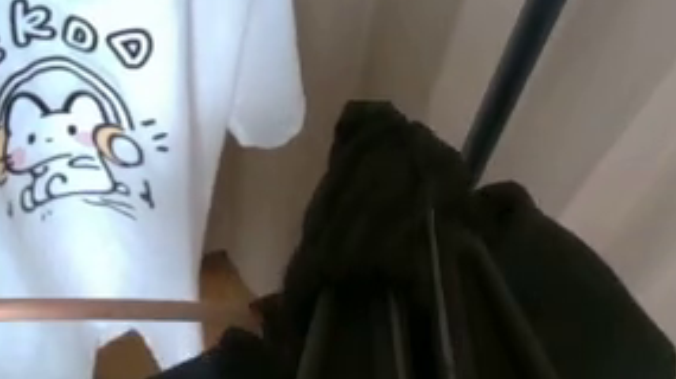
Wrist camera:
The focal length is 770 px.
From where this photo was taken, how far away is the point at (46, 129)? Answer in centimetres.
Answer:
about 65.0 centimetres
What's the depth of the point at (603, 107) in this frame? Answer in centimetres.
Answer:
about 90.6 centimetres
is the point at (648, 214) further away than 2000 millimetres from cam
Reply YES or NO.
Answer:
NO
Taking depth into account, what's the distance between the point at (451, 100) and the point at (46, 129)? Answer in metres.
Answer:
about 0.487 metres
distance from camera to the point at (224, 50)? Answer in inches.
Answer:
about 25.6 inches
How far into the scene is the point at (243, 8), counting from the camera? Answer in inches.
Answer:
about 24.4 inches
